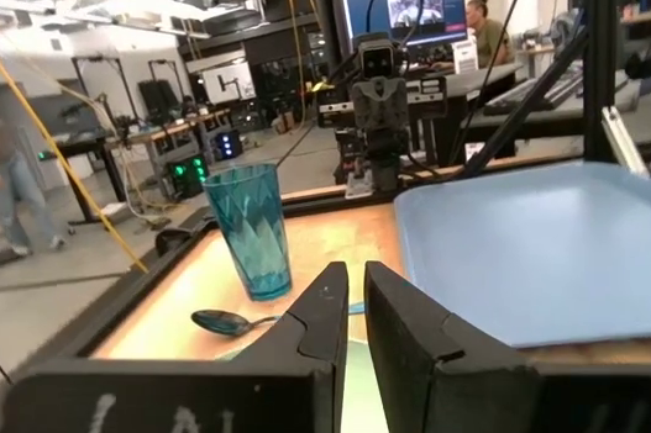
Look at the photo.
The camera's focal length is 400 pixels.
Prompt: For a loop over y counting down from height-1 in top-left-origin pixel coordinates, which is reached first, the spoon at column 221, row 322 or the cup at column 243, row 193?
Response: The spoon

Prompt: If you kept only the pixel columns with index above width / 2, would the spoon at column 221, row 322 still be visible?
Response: No

